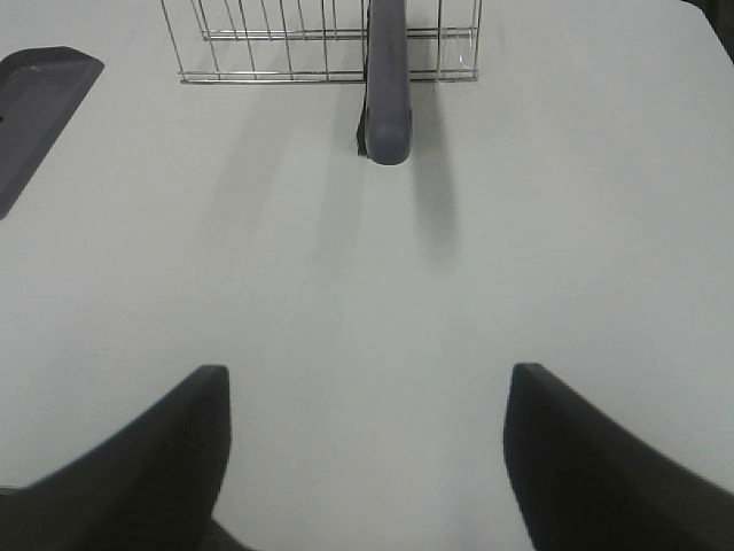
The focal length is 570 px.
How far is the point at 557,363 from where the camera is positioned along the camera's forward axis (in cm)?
37.8

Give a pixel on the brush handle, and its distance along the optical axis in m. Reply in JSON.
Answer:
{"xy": [388, 91], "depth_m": 0.351}

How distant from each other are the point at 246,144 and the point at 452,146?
7.40 inches

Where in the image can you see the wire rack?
(321, 46)

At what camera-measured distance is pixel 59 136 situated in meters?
0.543

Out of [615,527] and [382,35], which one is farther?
[382,35]

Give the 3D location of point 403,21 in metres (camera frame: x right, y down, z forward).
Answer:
(0.025, -0.165, 0.407)

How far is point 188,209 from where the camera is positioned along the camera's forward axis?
1.566ft

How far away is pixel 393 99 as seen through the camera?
345 mm

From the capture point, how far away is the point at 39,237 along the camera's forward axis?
1.522 ft

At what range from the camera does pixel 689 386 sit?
1.199 feet

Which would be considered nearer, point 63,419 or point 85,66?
point 63,419

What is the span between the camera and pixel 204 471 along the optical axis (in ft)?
0.333

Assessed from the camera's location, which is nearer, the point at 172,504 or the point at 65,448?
the point at 172,504

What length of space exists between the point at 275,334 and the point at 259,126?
0.230 metres

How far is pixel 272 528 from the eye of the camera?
322 millimetres

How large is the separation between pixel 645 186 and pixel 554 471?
0.438m

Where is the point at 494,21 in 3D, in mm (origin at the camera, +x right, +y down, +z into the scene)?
(142, -260, 642)
